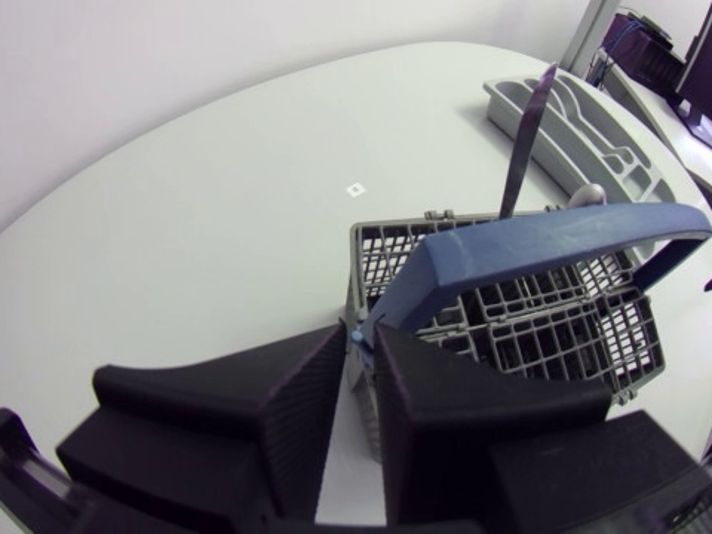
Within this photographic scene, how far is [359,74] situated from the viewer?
482 mm

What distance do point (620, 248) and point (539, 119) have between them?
86 millimetres

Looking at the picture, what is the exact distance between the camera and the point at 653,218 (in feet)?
0.304

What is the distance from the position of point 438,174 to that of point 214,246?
0.885 ft

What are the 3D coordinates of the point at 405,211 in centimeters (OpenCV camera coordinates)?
(5.4, -6.0, 35.7)

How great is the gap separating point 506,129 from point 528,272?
1.453ft

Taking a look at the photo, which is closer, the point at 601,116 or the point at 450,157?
the point at 450,157

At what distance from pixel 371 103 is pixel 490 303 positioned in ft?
1.221

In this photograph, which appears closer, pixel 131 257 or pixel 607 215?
pixel 607 215

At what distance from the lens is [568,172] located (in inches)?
14.47

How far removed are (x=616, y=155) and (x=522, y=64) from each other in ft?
1.154

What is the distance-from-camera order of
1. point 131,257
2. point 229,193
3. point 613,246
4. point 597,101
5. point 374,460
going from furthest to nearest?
point 597,101, point 229,193, point 131,257, point 374,460, point 613,246

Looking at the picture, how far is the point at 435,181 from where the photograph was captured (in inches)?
15.09

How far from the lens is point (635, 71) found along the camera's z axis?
29.15 inches

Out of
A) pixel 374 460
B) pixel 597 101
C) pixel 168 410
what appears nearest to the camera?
pixel 168 410

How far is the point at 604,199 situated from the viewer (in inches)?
7.63

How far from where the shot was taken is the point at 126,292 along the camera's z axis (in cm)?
28.1

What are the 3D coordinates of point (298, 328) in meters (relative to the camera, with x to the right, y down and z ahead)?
(-0.050, 0.054, 0.287)

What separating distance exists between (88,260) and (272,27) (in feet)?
1.328

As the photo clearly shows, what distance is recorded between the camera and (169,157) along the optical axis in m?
0.366

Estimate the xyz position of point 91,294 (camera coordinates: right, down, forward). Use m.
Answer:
(-0.280, 0.035, 0.274)

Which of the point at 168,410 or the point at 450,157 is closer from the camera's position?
the point at 168,410

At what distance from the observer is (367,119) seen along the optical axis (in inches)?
16.79
